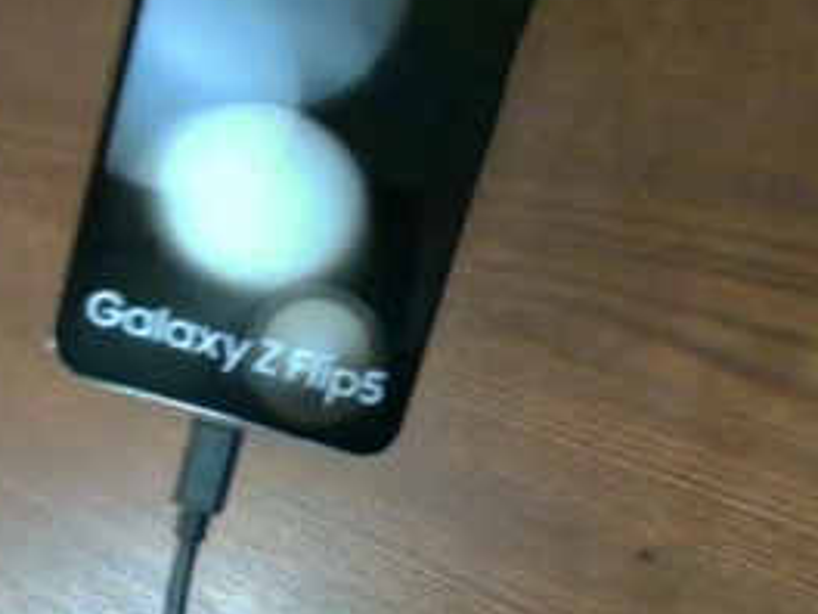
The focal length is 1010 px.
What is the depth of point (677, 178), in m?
0.238
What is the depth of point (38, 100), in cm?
37.2
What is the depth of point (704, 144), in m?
0.234
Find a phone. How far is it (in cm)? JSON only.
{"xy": [329, 10], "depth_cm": 18.6}
